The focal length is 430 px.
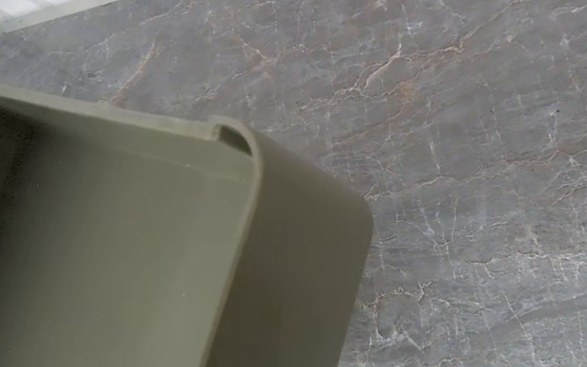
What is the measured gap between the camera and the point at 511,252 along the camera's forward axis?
235mm

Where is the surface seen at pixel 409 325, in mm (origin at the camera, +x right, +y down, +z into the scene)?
(74, 83, 260)

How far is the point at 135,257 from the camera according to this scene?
7.07 inches

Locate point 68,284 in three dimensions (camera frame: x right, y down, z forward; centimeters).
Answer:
(-8.6, 3.8, 19.8)

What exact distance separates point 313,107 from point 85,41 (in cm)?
35.6

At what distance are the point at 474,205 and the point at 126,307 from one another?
0.193m

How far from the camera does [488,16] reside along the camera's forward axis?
28.5 cm

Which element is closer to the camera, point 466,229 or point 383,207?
point 466,229

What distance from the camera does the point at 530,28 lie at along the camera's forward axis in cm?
26.5

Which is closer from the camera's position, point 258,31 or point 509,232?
point 509,232

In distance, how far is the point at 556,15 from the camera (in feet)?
0.841

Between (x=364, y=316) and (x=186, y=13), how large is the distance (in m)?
0.354

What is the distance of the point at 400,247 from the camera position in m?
0.278

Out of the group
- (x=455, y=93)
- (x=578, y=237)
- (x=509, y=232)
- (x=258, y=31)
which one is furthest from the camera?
(x=258, y=31)

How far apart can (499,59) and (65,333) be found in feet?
0.896

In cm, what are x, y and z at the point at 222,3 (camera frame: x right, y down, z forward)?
(-6.3, -16.3, 45.9)

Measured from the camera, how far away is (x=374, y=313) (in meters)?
0.276

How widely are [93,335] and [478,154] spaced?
0.724 feet

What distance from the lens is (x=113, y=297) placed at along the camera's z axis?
0.182 metres

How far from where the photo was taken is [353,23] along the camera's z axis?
0.354 m

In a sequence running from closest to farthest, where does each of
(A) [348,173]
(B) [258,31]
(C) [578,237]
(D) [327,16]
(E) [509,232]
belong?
(C) [578,237] < (E) [509,232] < (A) [348,173] < (D) [327,16] < (B) [258,31]

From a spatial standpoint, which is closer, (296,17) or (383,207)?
(383,207)

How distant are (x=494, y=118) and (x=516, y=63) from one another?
0.038 metres
